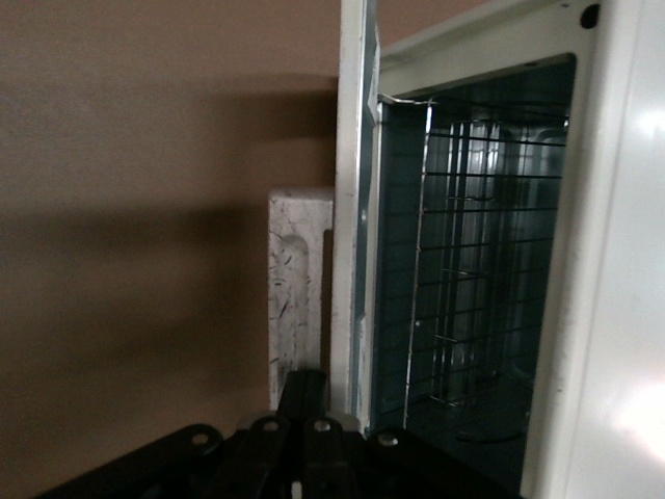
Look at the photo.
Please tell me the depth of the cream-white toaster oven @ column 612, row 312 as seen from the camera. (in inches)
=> About 6.4 inches.
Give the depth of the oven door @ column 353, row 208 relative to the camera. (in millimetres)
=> Around 127 millimetres.
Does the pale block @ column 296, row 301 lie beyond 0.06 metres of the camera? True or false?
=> True.
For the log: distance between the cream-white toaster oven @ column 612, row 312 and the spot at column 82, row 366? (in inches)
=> approx 11.7 inches
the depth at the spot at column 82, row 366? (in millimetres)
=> Looks like 258 millimetres.
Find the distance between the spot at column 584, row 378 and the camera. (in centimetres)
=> Its depth is about 16.2 centimetres.
